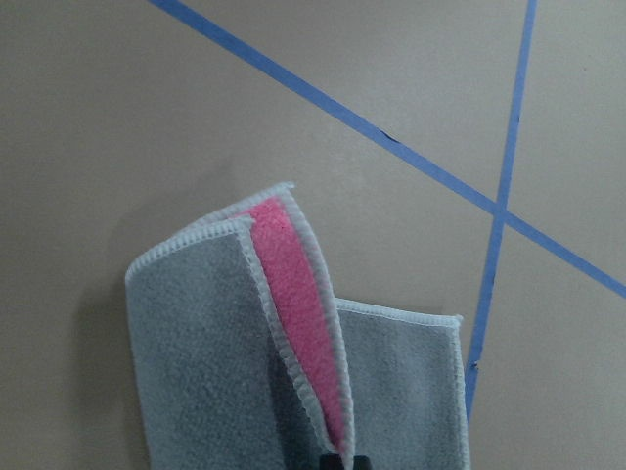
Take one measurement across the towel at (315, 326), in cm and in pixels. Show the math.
Actual size ≈ 16.6 cm
Edges: (129, 327), (458, 326)
Size in the image = √((458 − 129)² + (327 − 326)²) = 329 px
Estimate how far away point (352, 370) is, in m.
0.22
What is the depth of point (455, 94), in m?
0.31
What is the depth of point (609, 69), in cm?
41.3
